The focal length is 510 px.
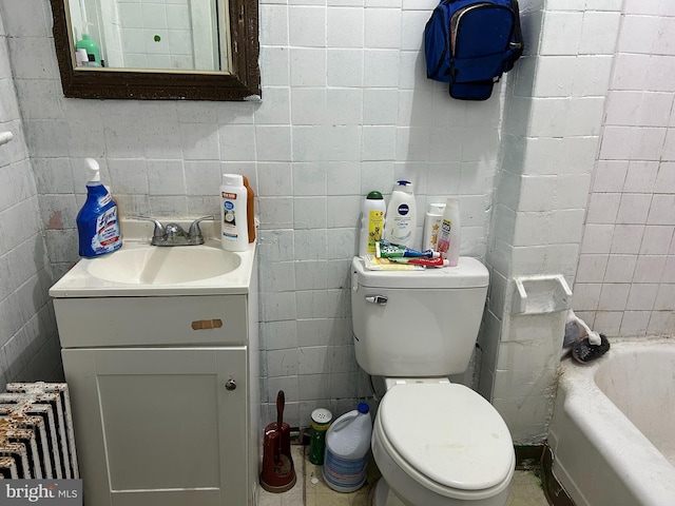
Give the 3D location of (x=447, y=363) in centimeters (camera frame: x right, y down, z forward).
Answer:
(37, 37, 169)

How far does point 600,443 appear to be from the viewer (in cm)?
148

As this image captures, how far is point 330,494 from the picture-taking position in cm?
174

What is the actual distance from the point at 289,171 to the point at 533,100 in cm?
75

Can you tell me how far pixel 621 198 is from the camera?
5.65 ft

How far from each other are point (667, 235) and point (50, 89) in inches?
80.4

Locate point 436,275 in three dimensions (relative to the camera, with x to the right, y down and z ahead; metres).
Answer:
(0.30, 0.07, 1.56)

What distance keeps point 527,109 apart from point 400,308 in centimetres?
70

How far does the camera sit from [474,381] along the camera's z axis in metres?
1.91

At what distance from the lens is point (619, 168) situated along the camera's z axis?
1687 mm

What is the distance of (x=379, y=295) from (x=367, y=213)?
0.87 feet

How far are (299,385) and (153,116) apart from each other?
3.45ft

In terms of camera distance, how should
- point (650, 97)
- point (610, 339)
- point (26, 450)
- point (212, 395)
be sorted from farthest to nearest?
point (610, 339), point (650, 97), point (212, 395), point (26, 450)

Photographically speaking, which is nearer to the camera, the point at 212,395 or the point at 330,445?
the point at 212,395

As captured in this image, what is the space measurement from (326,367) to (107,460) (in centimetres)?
78

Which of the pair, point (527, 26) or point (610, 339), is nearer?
point (527, 26)

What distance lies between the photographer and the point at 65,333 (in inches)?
48.6

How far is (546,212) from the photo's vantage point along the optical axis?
1570mm

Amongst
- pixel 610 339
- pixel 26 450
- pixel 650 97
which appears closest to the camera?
pixel 26 450

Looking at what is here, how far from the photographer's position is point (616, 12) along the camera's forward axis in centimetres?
140

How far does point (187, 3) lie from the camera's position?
1426 mm

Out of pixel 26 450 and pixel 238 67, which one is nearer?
pixel 26 450

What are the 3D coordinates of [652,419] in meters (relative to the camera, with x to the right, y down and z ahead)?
(1.15, 0.61, 1.85)
